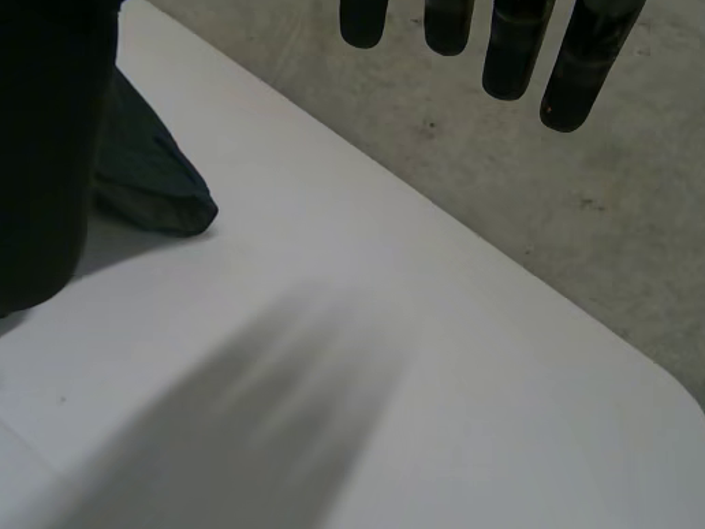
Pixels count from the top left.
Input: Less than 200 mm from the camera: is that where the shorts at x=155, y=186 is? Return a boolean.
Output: False
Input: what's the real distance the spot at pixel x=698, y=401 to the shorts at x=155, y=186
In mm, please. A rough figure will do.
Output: That's roughly 671 mm.
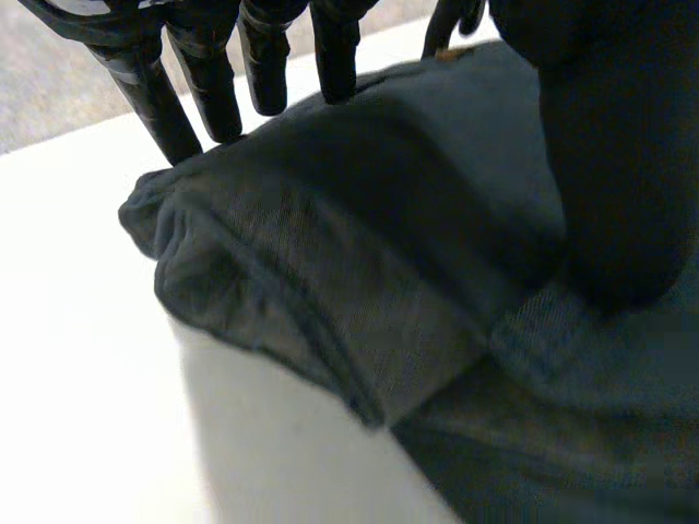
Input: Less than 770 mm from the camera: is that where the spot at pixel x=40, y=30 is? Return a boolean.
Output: True
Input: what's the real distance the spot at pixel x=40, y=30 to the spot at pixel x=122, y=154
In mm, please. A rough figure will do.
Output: That's roughly 195 mm.
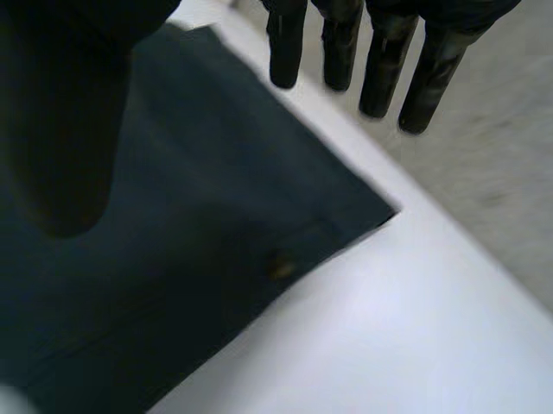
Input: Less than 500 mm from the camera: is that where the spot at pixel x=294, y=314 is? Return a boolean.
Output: True
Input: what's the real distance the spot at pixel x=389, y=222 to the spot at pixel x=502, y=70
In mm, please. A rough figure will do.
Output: That's roughly 334 mm.
